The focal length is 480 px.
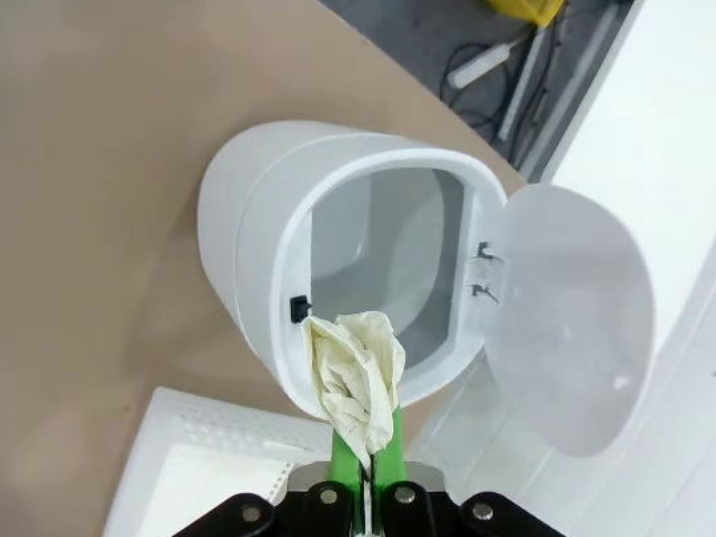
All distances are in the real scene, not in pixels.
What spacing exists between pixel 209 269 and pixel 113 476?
0.631ft

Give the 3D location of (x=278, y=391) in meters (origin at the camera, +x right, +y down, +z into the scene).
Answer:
(-0.064, 0.097, 0.372)

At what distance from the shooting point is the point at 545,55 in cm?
157.6

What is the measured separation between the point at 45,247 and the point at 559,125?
1873mm

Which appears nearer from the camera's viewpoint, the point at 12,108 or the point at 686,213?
the point at 12,108

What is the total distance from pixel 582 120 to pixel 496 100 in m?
1.171

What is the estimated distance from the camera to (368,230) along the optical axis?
0.351 m

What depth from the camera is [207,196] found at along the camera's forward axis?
0.267 metres

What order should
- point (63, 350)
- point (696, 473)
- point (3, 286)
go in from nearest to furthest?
point (3, 286) → point (63, 350) → point (696, 473)

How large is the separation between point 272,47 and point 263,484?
0.351 metres

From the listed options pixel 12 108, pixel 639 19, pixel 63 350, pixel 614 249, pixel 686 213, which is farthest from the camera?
pixel 686 213

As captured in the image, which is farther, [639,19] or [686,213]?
[686,213]

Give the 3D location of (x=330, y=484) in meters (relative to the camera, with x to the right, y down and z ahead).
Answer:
(-0.006, 0.047, 0.099)

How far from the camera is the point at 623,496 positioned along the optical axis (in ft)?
3.628

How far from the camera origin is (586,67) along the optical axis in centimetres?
171.3

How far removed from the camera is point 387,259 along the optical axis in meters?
0.341

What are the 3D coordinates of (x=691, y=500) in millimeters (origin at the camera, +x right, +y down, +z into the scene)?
(884, 605, 956)

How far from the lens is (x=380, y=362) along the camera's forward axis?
125 millimetres

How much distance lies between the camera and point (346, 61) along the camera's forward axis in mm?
308

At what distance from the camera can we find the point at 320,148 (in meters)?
0.205

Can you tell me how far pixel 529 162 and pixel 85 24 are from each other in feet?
5.691

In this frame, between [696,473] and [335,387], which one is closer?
[335,387]

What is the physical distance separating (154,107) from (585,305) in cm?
25.0
